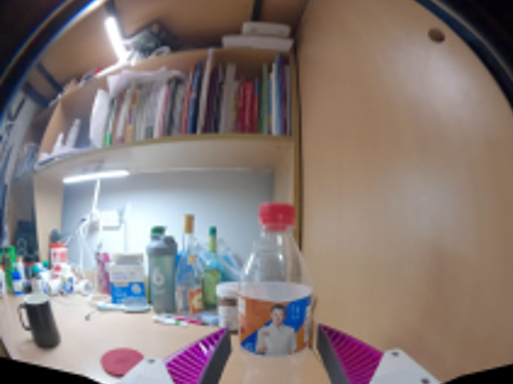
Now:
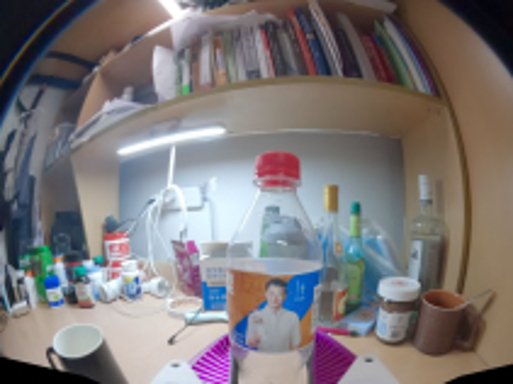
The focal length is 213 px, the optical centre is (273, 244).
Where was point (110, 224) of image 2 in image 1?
[55, 236]
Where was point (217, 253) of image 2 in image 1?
[121, 262]
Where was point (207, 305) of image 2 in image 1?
[114, 299]
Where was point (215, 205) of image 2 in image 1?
[127, 225]
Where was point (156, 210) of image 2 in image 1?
[85, 228]
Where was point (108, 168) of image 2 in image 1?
[56, 189]
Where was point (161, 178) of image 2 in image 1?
[92, 201]
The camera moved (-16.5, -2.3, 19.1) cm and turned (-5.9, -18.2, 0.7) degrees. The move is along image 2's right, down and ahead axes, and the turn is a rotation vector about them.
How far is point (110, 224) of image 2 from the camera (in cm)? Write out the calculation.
Same point in image 1: (55, 236)
Lens distortion: too large to triangulate
Depth by eye ≈ 56.7 cm
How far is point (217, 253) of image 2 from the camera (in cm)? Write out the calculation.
Same point in image 1: (121, 262)
Lens distortion: too large to triangulate
Depth by eye ≈ 49.8 cm
